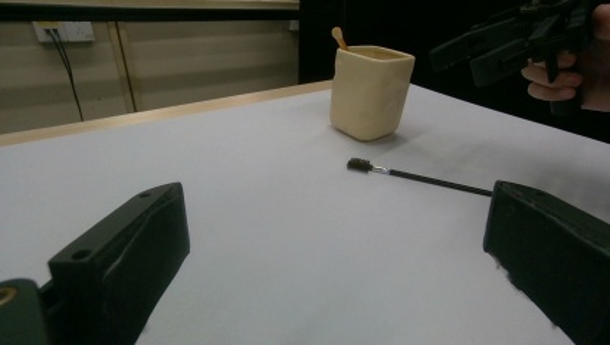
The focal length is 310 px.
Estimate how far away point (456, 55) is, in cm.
32.9
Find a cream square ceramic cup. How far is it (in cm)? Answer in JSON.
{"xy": [373, 68], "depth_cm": 37.0}
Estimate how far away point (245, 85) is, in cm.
174.4
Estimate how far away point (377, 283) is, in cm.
22.6
